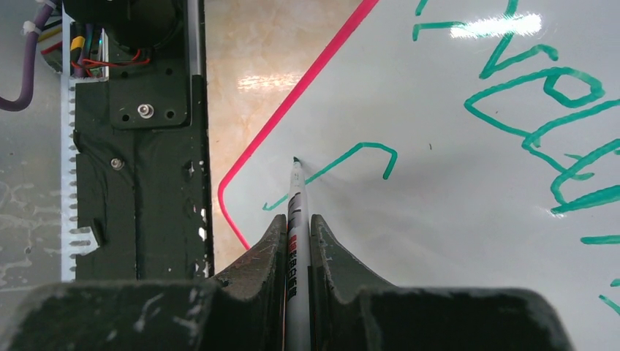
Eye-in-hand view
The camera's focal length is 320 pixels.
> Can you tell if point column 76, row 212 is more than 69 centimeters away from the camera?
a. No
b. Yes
a
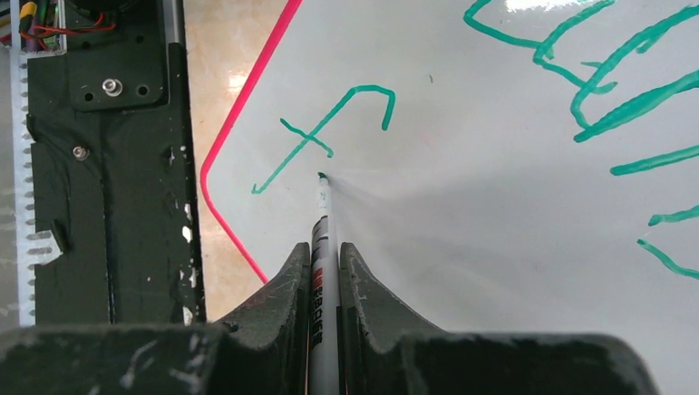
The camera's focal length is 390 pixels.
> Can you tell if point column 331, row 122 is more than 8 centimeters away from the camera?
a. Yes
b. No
a
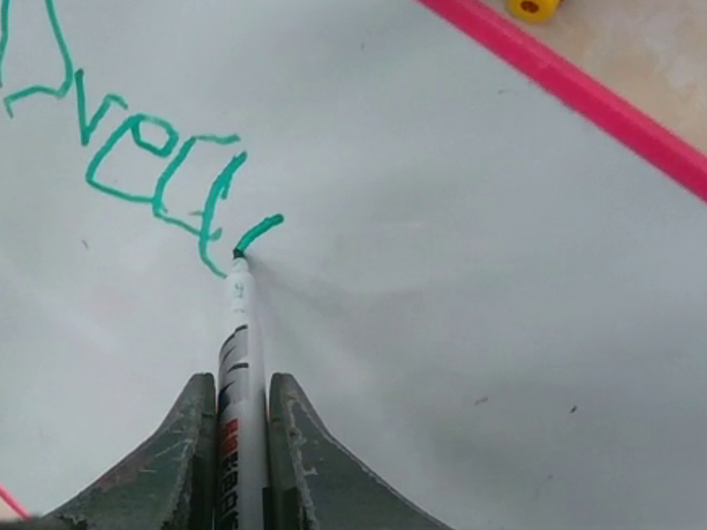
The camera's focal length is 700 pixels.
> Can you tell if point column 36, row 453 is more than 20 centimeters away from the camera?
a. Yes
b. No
a
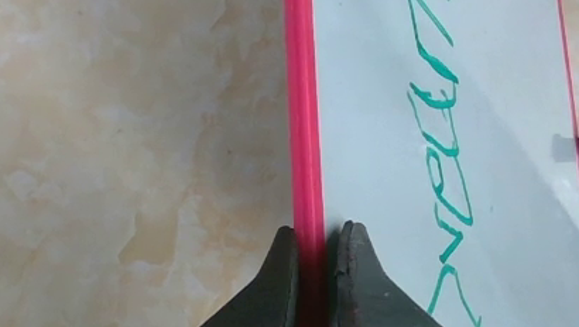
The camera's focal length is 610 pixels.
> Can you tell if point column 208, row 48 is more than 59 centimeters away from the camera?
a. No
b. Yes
a
